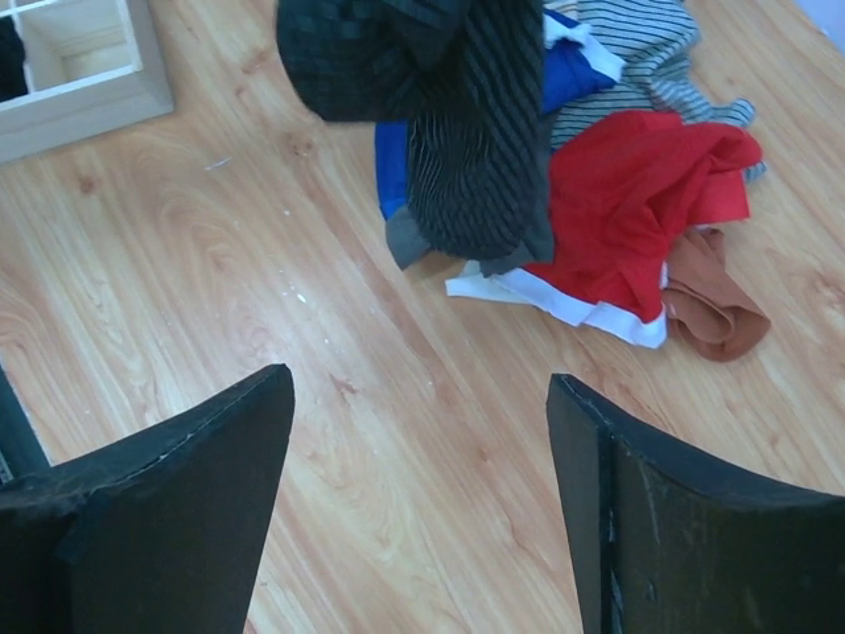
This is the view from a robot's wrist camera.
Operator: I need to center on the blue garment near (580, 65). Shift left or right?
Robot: Right.
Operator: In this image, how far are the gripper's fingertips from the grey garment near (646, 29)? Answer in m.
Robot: ~0.400 m.
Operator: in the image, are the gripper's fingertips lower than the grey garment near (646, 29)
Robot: Yes.
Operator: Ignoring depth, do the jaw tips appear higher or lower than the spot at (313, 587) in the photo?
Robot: Higher.
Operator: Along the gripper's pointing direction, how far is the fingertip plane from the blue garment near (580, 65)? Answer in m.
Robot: ~0.298 m.
